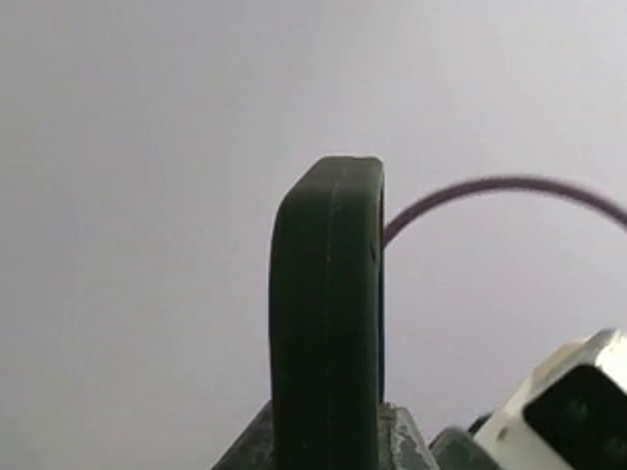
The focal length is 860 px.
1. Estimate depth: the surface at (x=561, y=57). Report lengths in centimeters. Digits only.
80.0
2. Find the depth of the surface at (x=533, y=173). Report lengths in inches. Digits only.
31.7
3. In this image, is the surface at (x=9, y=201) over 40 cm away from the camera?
Yes.
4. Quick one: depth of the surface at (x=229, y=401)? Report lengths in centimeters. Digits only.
81.1
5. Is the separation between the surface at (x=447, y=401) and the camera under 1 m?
Yes.
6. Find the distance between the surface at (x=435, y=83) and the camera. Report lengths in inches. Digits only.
31.4
